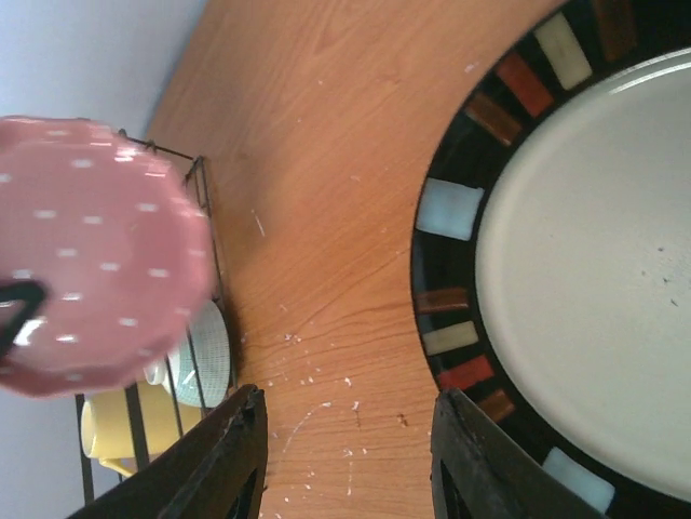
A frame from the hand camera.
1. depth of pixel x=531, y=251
19.2 cm.
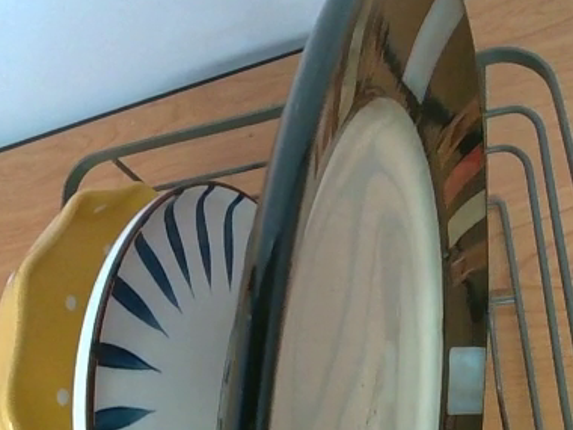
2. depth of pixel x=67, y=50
44.4 cm.
